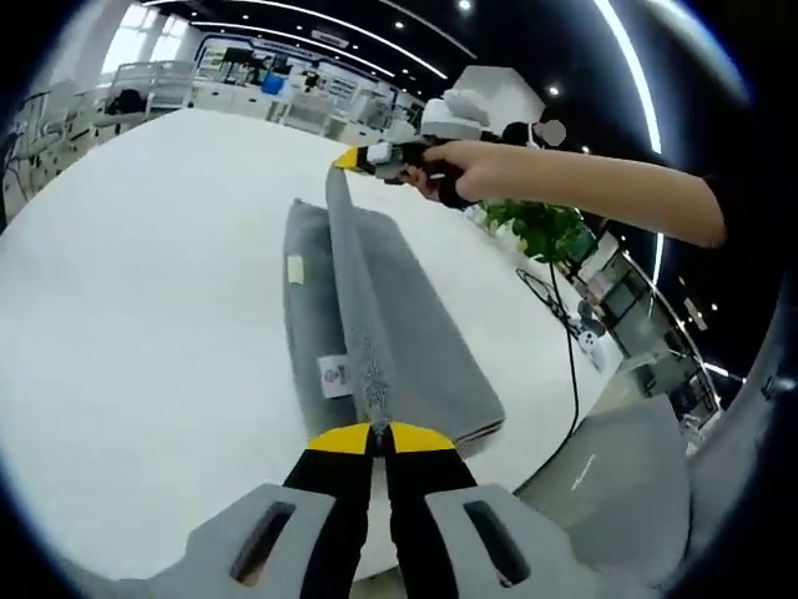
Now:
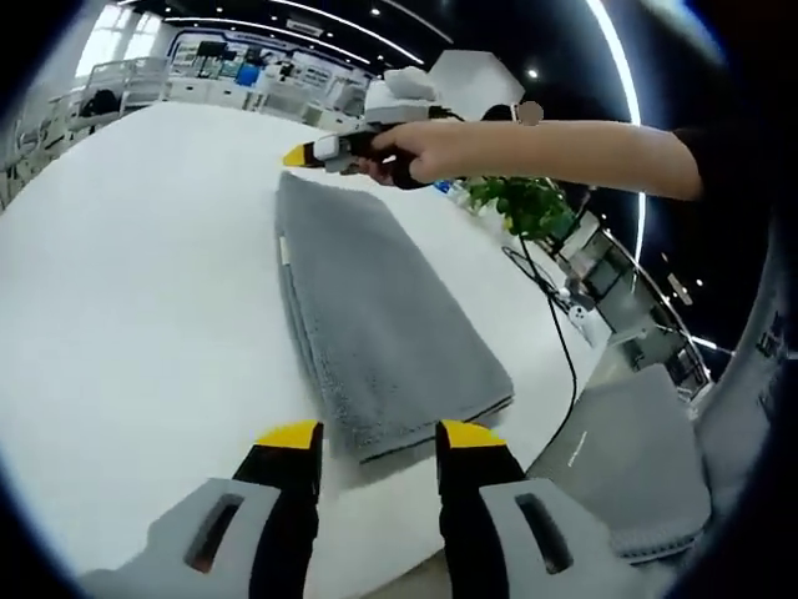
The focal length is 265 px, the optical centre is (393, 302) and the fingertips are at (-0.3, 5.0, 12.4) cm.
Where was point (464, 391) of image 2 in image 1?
[453, 414]
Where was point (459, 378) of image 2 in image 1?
[451, 402]
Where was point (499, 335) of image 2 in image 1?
[501, 359]
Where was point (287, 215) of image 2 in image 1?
[295, 237]
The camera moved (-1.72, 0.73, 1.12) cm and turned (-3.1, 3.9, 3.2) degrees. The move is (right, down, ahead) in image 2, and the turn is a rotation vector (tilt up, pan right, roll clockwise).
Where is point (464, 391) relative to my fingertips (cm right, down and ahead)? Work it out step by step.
In image 1: (453, 414)
Lens distortion: small
Corrected for the turn = (453, 414) rotated by (3.1, -3.9, -3.2) degrees = (439, 393)
Parallax in x = 439 − 464 = -25 px
Pixels from centre = 439 − 393 = 46 px
Depth = (focal length × move right − pixels from centre × move ahead) ÷ parallax = (265 × (-1.72) − 46 × 1.12) ÷ (-25) = (-455.8 − 51.52) ÷ (-25) = -507.32 ÷ (-25) = 20.3 cm
Right of the camera ≈ 5.8 cm
Down from the camera ≈ 7.2 cm
Offset = (right, down, depth) − fingertips = (5.8, 7.2, 20.3) − (-0.3, 5.0, 12.4) = (6.1, 2.2, 7.9) cm
Between the fingers? no
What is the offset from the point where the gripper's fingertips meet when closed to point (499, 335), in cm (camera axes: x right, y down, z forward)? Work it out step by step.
In image 1: (501, 359)
Lens distortion: too large to triangulate
Depth ≈ 34.5 cm
Right of the camera ≈ 14.7 cm
Down from the camera ≈ 4.5 cm
Offset = (right, down, depth) − fingertips = (14.7, 4.5, 34.5) − (-0.3, 5.0, 12.4) = (15.0, -0.5, 22.1) cm
Between the fingers? no
